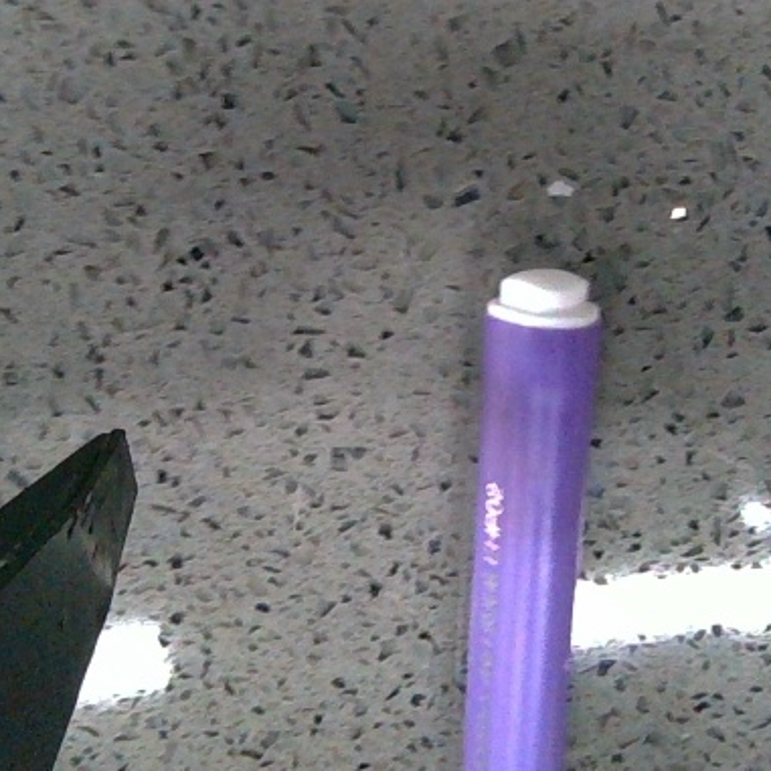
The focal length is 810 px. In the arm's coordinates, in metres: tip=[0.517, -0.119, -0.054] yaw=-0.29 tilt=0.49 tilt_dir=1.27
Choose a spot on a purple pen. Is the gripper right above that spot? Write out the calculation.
Purple pen: pixel (543, 320)
Spot straight below the gripper: (432, 430)
Offset right in the picture ≈ 0.014 m
Offset up in the picture ≈ 0.018 m
Picture right, in the arm's axes = (cos(yaw), sin(yaw)) = (cos(-0.29), sin(-0.29)) = (0.958, -0.286)
Picture up, in the arm's axes = (-sin(yaw), cos(yaw)) = (0.286, 0.958)
Move = offset right × picture right + offset up × picture up = 0.014 × (0.958, -0.286) + 0.018 × (0.286, 0.958) = (0.019, 0.013) m
Goal = tip + move = (0.517, -0.119) + (0.019, 0.013) = (0.536, -0.106) m
Distance to move = √(0.019² + 0.013²) = 0.023 m
Lined up (within 0.02 m)? 0.023 ≥ 0.02, so no
